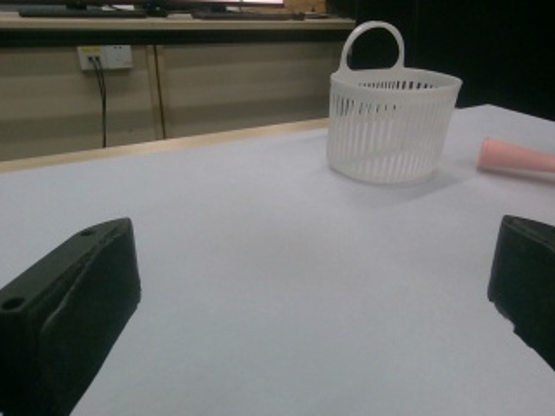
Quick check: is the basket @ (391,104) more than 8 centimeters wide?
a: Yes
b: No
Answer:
a
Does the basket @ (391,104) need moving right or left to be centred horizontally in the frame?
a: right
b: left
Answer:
b
